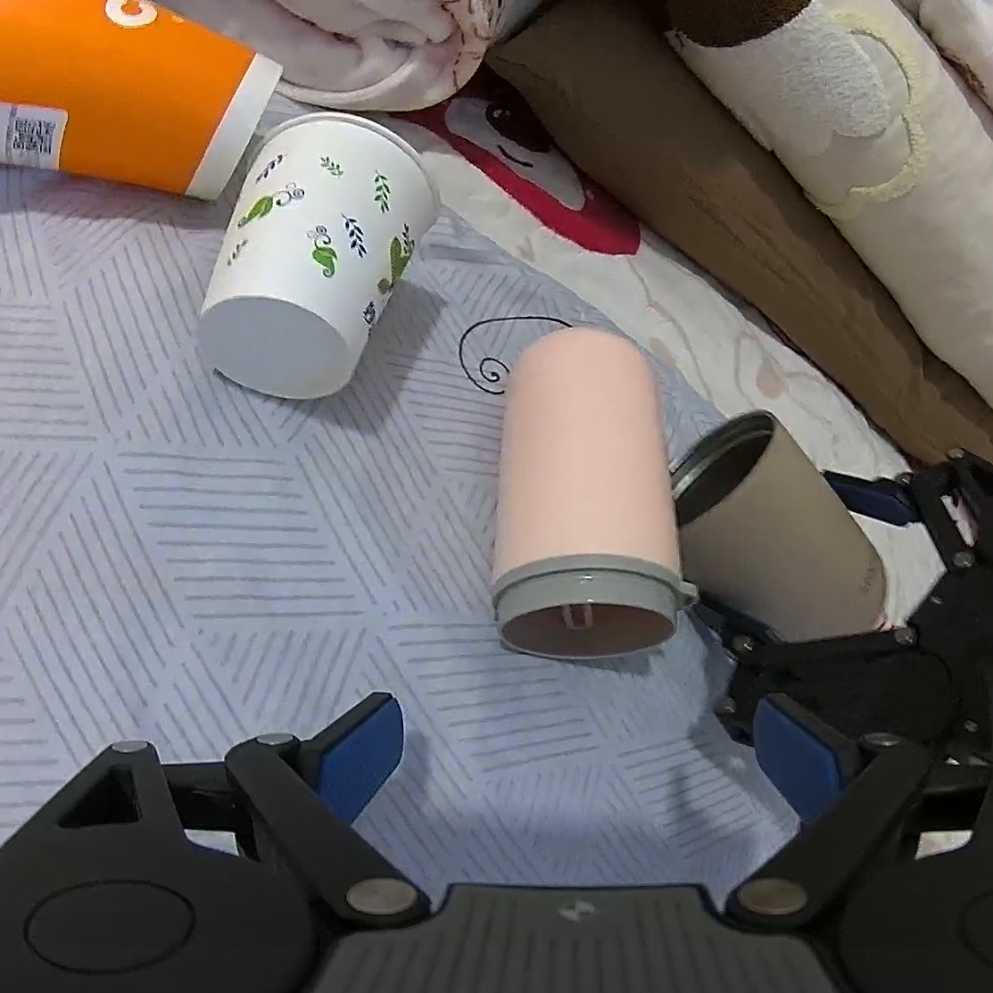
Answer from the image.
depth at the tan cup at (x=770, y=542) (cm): 24.4
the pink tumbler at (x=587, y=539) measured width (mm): 59
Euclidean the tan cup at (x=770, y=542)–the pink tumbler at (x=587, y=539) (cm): 8.7
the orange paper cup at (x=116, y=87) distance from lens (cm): 13.5
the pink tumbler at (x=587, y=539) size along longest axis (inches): 4.6
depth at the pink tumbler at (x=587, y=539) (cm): 19.3
